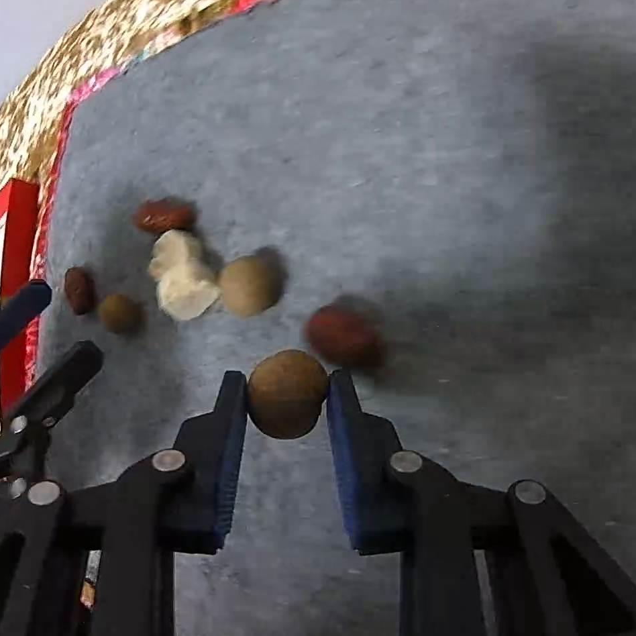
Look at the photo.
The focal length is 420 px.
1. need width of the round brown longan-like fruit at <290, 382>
2.1 cm
